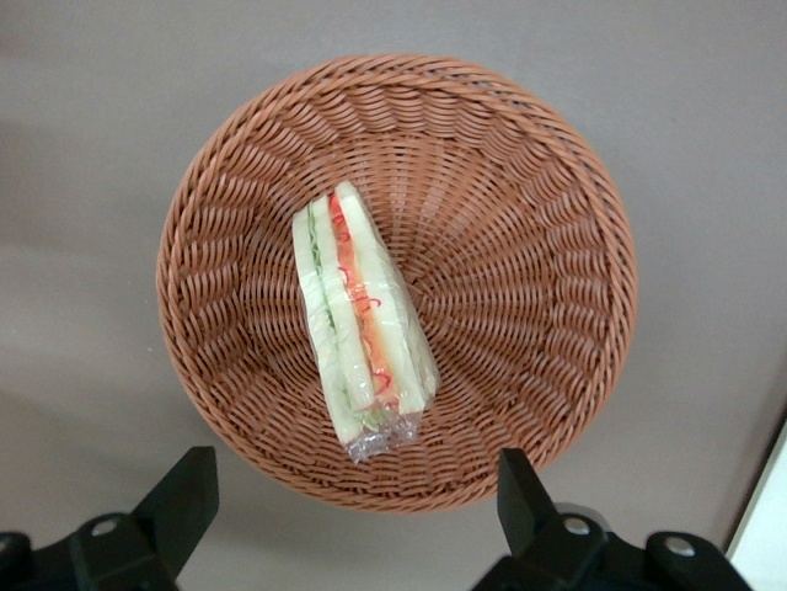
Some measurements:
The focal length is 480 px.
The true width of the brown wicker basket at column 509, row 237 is 29 cm.
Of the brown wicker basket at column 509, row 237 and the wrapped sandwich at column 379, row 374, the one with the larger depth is the brown wicker basket.
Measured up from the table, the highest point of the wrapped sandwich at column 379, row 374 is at 13 cm.
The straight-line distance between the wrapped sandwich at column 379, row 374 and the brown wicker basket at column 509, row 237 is 14 cm.
